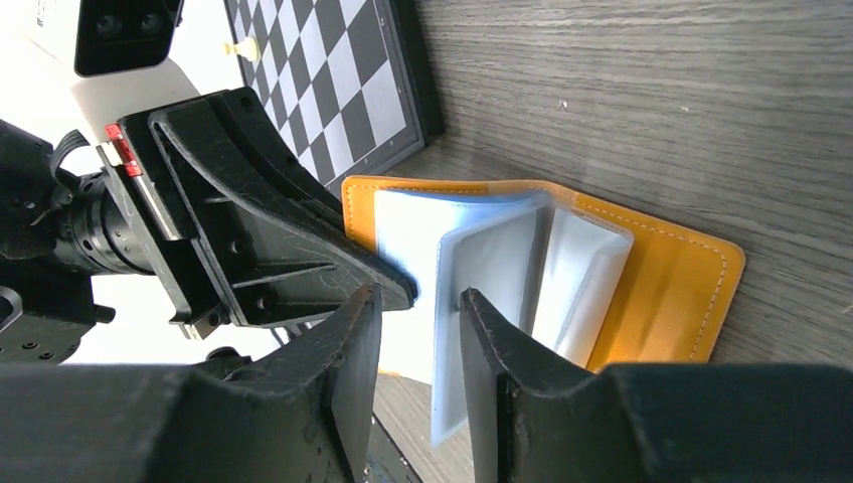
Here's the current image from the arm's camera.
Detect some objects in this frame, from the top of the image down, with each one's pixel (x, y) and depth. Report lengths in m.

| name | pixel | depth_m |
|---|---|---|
| yellow chess pawn | [248, 48] | 0.408 |
| black and white chessboard | [333, 76] | 0.280 |

